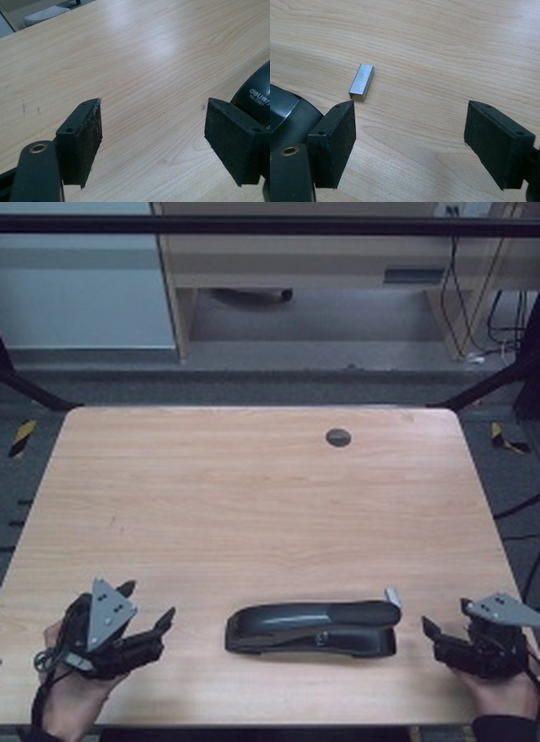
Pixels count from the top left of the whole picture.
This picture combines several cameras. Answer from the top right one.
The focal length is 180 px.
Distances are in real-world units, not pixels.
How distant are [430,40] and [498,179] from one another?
17.0 cm

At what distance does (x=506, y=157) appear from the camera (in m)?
0.070

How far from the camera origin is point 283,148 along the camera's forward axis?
6.2 centimetres

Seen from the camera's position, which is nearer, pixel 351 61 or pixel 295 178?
pixel 295 178

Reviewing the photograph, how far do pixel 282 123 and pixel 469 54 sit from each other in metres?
0.187

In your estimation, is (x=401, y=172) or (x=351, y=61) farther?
(x=351, y=61)

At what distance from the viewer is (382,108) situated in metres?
0.156

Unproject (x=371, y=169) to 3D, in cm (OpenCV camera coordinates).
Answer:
(-2.4, 4.8, 12.7)

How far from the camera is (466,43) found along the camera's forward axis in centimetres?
21.2

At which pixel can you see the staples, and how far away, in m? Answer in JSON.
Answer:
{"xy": [362, 82], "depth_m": 0.158}

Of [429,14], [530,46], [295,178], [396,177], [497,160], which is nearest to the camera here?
[295,178]

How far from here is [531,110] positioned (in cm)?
16.3

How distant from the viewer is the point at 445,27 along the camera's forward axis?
8.97 inches

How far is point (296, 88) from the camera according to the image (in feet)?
0.533

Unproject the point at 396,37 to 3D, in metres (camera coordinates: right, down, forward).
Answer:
(-0.010, -0.074, 0.212)

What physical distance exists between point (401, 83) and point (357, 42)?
78 mm

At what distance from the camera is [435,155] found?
0.444 ft

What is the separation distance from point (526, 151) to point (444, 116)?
3.44 inches
